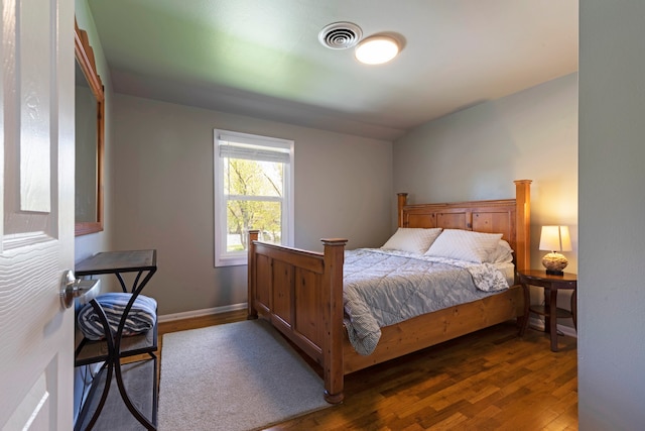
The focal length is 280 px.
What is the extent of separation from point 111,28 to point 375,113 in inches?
106

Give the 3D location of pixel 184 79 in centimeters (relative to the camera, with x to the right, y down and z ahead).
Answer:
(-131, -129, 267)

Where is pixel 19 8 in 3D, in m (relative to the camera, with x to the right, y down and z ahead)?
(-0.47, -0.32, 0.44)

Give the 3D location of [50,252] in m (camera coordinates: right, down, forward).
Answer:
(-0.52, 0.07, 0.54)

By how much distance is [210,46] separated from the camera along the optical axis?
2188 mm

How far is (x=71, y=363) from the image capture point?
689 mm

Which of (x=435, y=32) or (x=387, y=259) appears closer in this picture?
(x=435, y=32)

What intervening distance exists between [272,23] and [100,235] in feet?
6.62

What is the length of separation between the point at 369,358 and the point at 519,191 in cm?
229

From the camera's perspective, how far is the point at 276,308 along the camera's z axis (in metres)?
2.54

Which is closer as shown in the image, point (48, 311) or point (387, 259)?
point (48, 311)

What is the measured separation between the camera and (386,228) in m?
4.59

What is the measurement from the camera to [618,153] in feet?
2.91

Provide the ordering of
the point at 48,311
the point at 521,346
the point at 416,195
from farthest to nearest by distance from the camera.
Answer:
the point at 416,195 → the point at 521,346 → the point at 48,311

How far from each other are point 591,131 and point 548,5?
1462 millimetres

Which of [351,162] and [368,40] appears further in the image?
[351,162]

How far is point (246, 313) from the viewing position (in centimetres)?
326

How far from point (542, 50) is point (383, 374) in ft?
9.31

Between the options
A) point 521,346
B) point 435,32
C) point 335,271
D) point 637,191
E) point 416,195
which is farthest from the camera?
point 416,195

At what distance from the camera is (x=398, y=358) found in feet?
7.44

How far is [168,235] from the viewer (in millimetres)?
3059

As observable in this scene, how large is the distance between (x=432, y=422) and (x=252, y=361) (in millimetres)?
1300

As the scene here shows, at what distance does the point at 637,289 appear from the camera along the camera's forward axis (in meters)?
0.85
